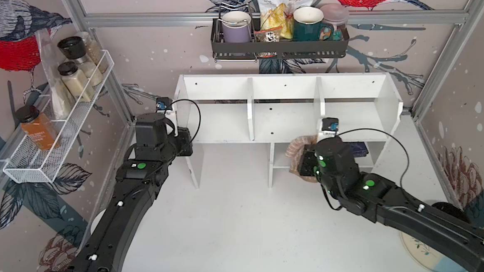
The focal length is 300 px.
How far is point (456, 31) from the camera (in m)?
0.987
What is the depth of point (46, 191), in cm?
80.5
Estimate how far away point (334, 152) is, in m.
0.576
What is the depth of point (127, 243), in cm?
48.3
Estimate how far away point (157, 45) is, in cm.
105.8
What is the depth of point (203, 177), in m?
1.051
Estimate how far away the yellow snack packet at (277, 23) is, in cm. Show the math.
Edge pixels: (277, 5), (277, 41)
Actual size ≈ 9.5 cm
Size in the image = 41 - 5 = 36 px
Depth = focal length * actual size / size in the image = 300 * 9.5 / 36 = 79.2 cm
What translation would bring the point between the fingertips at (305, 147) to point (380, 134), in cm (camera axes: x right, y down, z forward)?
15.9, -3.5, -10.6
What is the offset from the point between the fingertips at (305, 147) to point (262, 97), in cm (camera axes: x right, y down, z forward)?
-11.3, -14.4, 7.4
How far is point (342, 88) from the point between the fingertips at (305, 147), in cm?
21.4
